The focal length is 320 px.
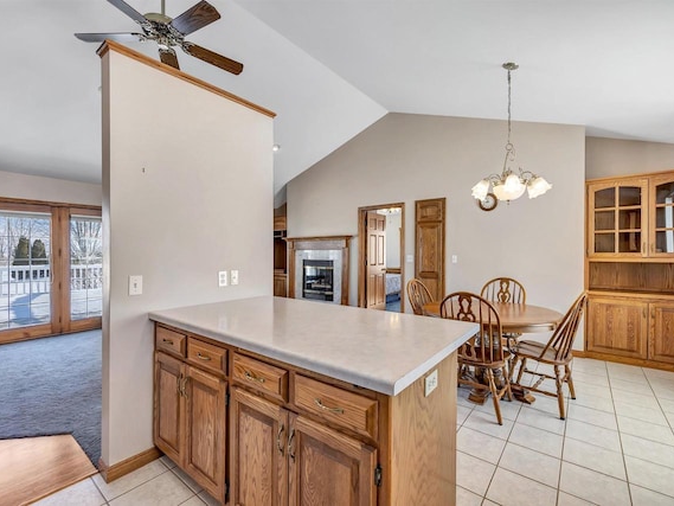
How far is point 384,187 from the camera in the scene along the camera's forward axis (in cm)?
543

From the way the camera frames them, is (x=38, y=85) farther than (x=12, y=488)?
Yes

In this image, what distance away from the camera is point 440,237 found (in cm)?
474

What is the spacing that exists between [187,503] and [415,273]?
403 centimetres

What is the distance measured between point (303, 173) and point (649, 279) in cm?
556

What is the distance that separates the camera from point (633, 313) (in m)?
3.44

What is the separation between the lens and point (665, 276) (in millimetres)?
3612

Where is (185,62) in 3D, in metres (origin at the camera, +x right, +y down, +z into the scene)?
(-1.38, -1.74, 3.01)

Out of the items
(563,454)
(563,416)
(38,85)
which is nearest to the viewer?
(563,454)

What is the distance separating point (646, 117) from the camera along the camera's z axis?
10.0 ft

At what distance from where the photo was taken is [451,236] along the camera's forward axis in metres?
4.63

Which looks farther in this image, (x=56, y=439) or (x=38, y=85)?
(x=38, y=85)

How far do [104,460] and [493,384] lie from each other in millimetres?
2582

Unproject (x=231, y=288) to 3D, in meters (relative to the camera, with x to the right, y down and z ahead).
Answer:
(-0.76, 0.26, 2.39)

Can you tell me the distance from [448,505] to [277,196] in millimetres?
6710

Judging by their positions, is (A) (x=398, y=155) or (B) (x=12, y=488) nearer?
(B) (x=12, y=488)

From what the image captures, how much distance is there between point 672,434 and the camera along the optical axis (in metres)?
2.17

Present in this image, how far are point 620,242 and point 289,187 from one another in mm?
5467

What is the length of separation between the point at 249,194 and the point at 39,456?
6.93ft

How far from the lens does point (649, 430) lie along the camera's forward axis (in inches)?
87.6

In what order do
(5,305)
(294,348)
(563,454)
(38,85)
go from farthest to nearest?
(5,305) > (38,85) > (563,454) > (294,348)

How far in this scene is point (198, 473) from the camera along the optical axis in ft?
5.48

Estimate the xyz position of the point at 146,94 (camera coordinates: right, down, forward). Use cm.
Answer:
(-113, -94, 197)
